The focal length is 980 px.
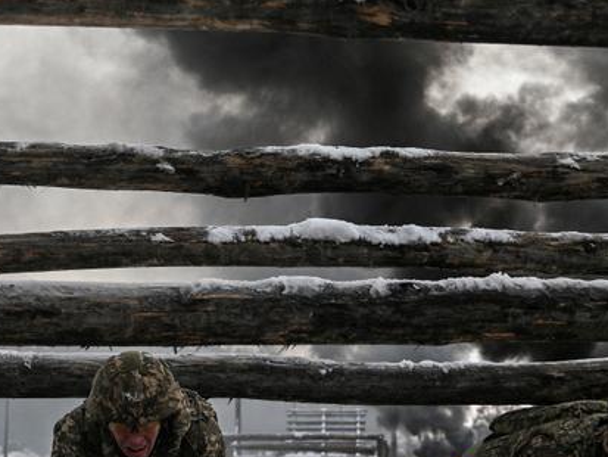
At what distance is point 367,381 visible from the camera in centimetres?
693

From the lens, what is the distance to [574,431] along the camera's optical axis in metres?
4.91

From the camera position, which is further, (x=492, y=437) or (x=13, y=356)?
(x=13, y=356)

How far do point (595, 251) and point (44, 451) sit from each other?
56.0 meters

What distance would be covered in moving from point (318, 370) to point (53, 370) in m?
1.89

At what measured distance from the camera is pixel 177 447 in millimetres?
4165

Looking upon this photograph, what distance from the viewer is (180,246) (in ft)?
23.7

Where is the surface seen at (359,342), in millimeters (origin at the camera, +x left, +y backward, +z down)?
(-251, -4400, 513)

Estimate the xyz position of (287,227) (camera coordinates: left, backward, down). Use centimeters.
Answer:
(11, -670, 0)

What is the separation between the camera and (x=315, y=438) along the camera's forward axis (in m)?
23.4

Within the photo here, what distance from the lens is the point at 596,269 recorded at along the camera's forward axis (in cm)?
728

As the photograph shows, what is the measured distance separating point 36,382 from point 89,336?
3.01 meters

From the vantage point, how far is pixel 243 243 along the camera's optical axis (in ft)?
22.8

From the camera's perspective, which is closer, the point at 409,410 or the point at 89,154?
the point at 89,154

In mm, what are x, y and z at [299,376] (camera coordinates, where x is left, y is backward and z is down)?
(32, -6988, 1059)

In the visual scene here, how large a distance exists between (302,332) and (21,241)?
147 inches

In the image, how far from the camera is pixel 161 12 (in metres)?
4.05

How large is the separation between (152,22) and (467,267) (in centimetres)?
329

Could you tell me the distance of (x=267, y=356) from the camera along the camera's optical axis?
7.07 m

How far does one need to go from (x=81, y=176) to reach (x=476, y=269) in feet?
9.13

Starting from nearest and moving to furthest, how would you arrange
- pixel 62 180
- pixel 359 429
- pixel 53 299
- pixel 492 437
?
1. pixel 53 299
2. pixel 492 437
3. pixel 62 180
4. pixel 359 429

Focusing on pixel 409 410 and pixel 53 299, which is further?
pixel 409 410

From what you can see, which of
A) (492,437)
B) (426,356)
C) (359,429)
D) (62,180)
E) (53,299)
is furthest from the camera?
(426,356)
